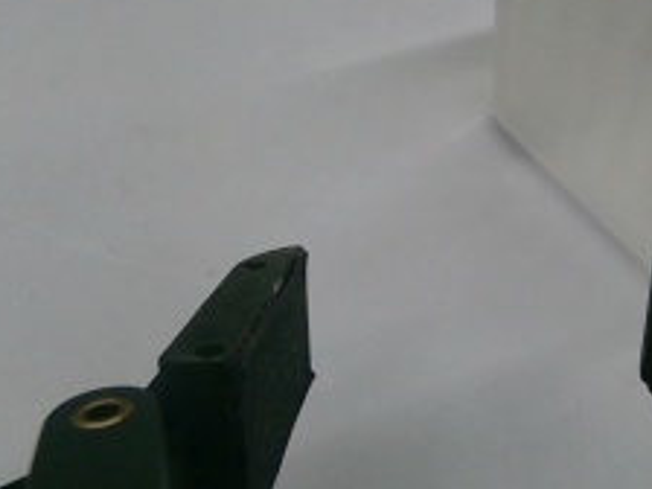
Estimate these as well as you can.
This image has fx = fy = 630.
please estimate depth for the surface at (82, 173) 9.3 in
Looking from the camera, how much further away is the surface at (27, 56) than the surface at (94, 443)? 8.7 in
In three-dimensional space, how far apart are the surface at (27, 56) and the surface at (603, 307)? 9.9 in
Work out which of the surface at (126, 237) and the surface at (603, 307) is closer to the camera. The surface at (603, 307)
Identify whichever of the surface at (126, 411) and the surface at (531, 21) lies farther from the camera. The surface at (531, 21)
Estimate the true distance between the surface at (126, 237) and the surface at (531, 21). 5.7 in
